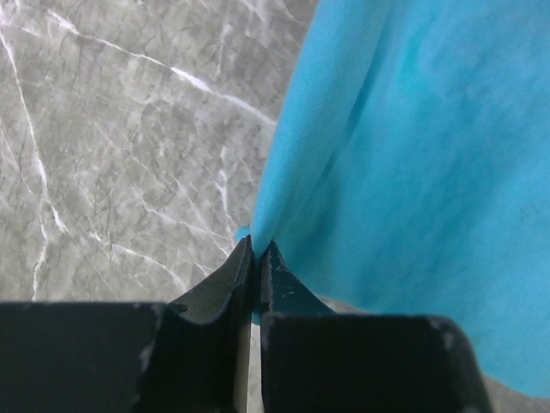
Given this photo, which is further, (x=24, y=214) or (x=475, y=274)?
(x=24, y=214)

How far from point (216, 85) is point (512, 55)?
16.6cm

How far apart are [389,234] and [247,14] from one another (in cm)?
16.4

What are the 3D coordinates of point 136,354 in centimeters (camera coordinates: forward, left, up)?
(3.1, 1.3, -1.4)

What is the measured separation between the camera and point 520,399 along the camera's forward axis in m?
0.190

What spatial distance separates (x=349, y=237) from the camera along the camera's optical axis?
190mm

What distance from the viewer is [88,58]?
0.239 m

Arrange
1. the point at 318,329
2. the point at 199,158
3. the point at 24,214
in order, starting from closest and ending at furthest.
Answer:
the point at 318,329 → the point at 199,158 → the point at 24,214

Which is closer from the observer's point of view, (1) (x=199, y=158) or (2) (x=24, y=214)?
(1) (x=199, y=158)

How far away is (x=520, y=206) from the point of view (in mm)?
174

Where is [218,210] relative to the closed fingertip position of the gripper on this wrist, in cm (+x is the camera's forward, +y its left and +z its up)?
(7.4, 3.0, 1.7)

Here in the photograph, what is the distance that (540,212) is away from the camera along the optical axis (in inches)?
6.72

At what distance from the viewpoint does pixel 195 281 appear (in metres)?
0.228

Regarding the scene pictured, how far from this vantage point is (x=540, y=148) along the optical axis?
0.170 metres

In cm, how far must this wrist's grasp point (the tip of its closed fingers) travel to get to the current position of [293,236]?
4.2

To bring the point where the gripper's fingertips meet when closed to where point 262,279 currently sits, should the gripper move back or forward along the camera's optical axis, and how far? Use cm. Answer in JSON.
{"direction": "back", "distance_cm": 5.0}

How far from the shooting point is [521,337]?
17.3cm

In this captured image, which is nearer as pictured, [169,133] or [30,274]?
[169,133]

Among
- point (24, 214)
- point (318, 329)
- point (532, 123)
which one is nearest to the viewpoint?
point (318, 329)

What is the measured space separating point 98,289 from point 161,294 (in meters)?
0.051

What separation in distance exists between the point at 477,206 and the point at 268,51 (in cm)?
15.4

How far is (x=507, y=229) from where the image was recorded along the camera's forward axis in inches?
6.91

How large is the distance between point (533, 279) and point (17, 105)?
0.356 m

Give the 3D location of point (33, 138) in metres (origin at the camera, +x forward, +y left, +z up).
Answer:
(0.250, 0.181, 0.052)

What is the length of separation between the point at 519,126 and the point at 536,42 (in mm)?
40

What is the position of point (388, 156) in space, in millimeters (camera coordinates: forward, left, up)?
(184, -63, 29)

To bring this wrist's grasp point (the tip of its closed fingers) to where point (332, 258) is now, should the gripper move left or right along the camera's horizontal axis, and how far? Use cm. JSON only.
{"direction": "right", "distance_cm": 3.9}
